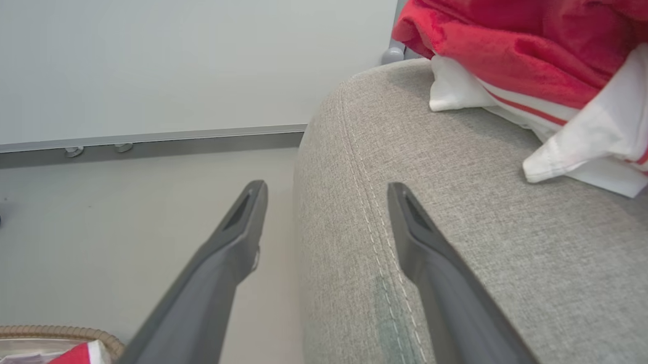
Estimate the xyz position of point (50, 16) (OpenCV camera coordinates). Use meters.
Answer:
(-0.402, -0.243, 0.403)

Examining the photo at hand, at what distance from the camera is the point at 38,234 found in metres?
0.51

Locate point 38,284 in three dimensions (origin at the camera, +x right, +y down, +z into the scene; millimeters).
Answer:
(-450, 164, 455)

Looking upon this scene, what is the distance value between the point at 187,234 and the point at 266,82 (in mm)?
308

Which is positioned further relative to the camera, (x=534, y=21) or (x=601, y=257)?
(x=534, y=21)

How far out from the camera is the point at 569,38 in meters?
0.14

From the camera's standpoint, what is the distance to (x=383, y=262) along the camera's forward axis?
0.16m

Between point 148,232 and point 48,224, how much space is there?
19.3cm

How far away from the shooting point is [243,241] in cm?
8.3

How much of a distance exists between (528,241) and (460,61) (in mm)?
105

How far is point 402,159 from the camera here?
190mm

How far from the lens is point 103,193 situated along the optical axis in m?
0.58

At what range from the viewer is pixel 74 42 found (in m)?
0.43

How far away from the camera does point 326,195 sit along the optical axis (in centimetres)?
21.6

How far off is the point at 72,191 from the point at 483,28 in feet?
2.39

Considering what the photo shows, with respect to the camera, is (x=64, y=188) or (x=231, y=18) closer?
(x=231, y=18)

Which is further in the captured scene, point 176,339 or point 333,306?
point 333,306

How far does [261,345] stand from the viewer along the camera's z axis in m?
0.42

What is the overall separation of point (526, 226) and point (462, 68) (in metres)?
0.10

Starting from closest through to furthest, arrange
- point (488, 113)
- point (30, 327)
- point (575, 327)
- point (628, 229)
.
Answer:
1. point (575, 327)
2. point (628, 229)
3. point (488, 113)
4. point (30, 327)

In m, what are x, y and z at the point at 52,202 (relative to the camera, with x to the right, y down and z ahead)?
(-0.525, 0.042, 0.557)

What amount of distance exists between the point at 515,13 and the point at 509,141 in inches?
2.77

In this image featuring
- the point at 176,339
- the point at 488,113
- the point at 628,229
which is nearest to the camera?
the point at 176,339
